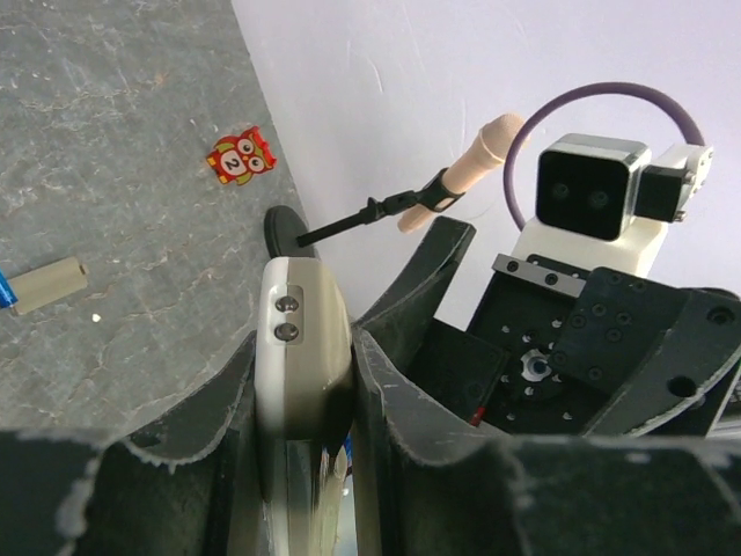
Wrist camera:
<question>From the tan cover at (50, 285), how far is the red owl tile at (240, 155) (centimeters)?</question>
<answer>Approximately 28.3 cm.</answer>
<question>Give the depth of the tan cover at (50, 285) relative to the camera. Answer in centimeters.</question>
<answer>The tan cover at (50, 285) sits about 33.8 cm away.</answer>
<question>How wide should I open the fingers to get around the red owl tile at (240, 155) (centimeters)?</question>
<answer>I'd say 7.2 cm.</answer>
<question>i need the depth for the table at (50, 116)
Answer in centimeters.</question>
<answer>The depth is 38.4 cm.</answer>
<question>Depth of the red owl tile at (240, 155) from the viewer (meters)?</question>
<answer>Roughly 0.563 m.</answer>
